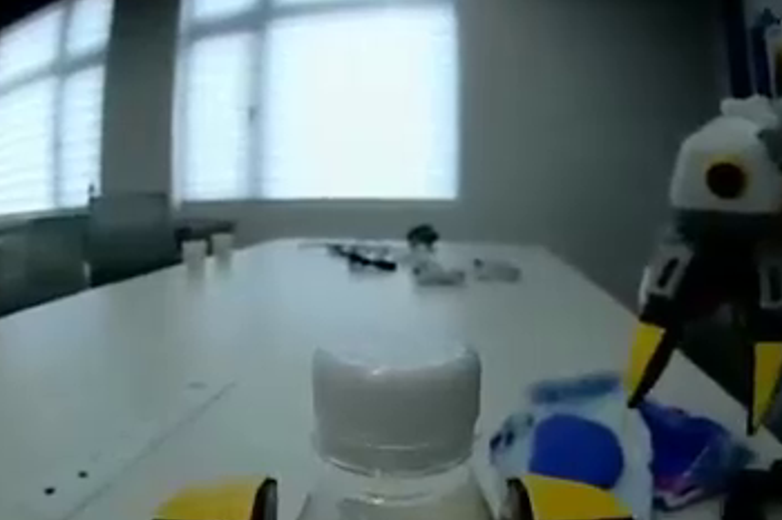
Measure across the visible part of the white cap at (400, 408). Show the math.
Real size: about 3.1 cm
Edge pixels: (316, 408), (479, 408)
Apparent size = 479 - 316 = 163 px
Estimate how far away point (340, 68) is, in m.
2.48
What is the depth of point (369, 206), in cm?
257.3
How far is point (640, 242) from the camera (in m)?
2.26
